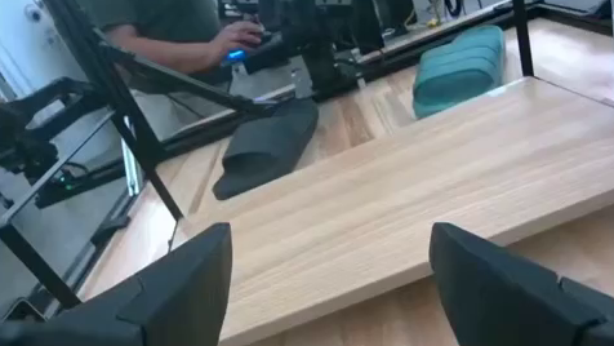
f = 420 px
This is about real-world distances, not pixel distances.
pixel (25, 58) to pixel (232, 178) straight line = 412.2 cm.
range to pixel (297, 222) = 36.9 cm.
farthest of pixel (525, 198) and pixel (25, 58) = Pixel (25, 58).
range to pixel (361, 257) = 30.2 cm.
farther from viewpoint pixel (232, 178) vs pixel (80, 13) = Pixel (80, 13).
3D dist pixel (297, 222) to pixel (361, 257) = 8.4 cm.
